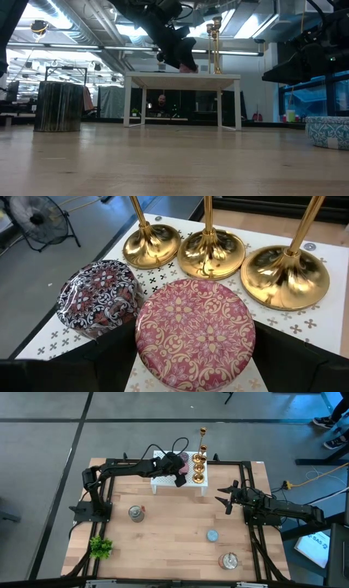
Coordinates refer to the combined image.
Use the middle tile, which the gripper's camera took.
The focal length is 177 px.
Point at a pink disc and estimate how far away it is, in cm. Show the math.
Location: (195, 333)
Edge pixels: (135, 335), (254, 335)
Size in the image = 254 - 135 = 119 px
Real size ≈ 5.4 cm
Depth = focal length × real size / size in the image = 177 × 5.4 / 119 = 8.0 cm
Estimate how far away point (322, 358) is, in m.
0.061
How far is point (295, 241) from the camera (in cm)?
12.0
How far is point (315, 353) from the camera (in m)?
0.064
